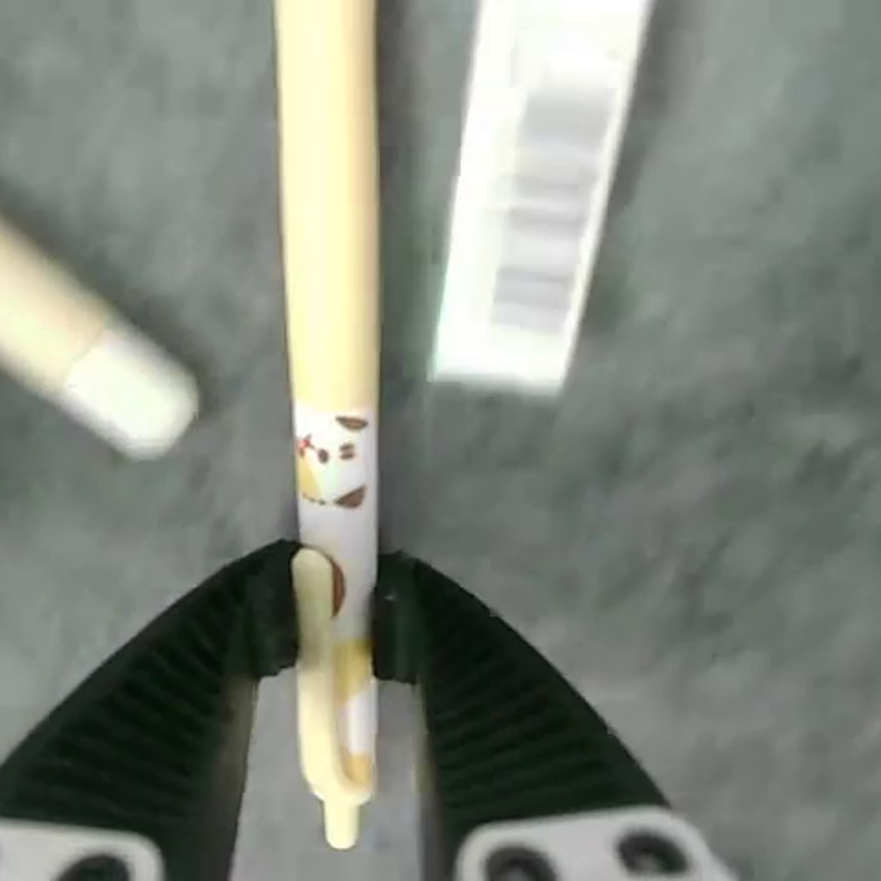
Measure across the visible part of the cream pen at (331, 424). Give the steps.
True span ~ 1.0 cm
Edges: (295, 425), (377, 423)
Span in the image = sqrt((377 - 295)**2 + (425 - 423)**2) = 82 px
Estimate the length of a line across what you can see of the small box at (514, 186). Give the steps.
True span ~ 1.6 cm
Edges: (455, 179), (606, 199)
Span in the image = sqrt((606 - 455)**2 + (199 - 179)**2) = 152 px
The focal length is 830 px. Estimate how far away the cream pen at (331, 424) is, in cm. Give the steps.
Distance = focal length * true span / span in the image = 830 * 1.0 / 82 = 10.1 cm
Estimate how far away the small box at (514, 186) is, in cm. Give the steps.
Distance = focal length * true span / span in the image = 830 * 1.6 / 152 = 8.7 cm
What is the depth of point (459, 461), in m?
0.117
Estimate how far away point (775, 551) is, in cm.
12.3
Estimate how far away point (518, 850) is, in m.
0.073
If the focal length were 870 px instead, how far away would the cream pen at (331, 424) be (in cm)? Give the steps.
Distance = focal length * true span / span in the image = 870 * 1.0 / 82 = 10.6 cm
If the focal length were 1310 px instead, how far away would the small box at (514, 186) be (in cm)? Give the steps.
Distance = focal length * true span / span in the image = 1310 * 1.6 / 152 = 13.8 cm
